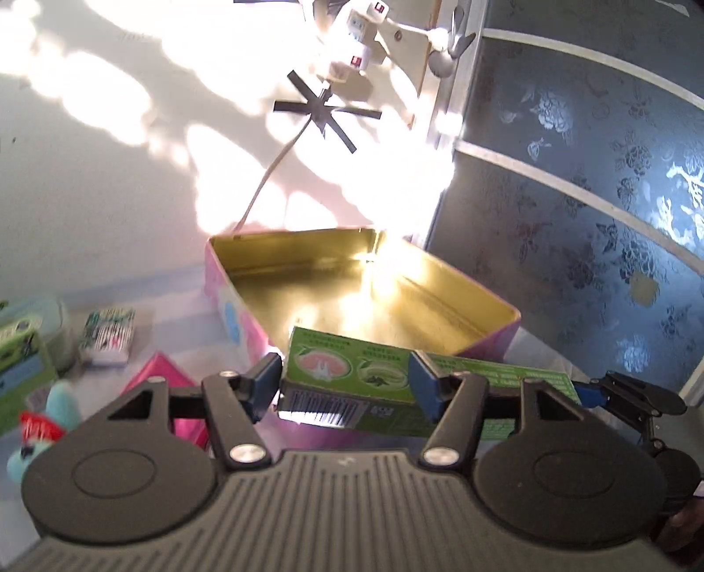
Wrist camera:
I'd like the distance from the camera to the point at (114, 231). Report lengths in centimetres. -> 36.4
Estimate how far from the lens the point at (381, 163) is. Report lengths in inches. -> 25.6
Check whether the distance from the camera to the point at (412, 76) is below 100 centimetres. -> yes
